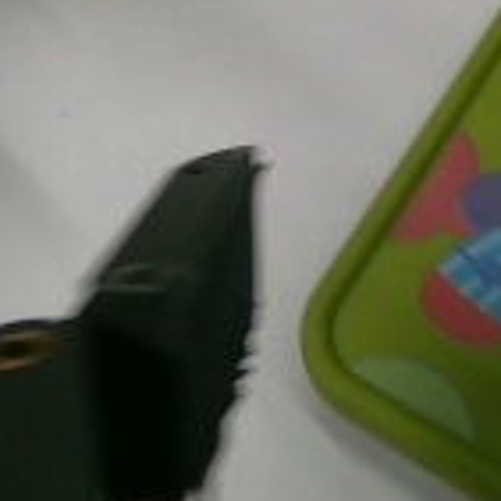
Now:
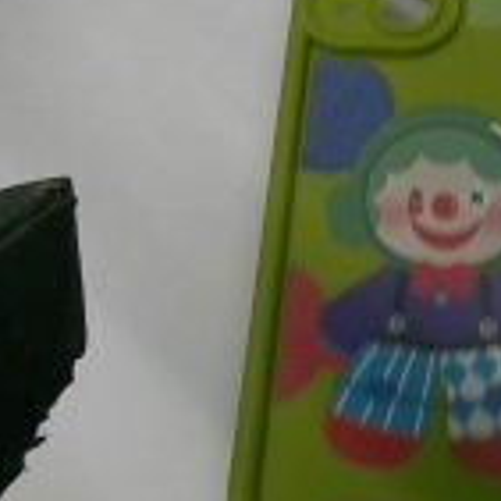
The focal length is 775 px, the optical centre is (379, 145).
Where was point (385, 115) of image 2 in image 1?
out of view
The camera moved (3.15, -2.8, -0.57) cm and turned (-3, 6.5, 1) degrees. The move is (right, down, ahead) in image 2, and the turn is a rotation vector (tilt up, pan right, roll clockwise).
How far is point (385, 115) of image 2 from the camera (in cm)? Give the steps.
Match in image 1: out of view, so can't triangulate
Estimated depth ≈ 17.6 cm
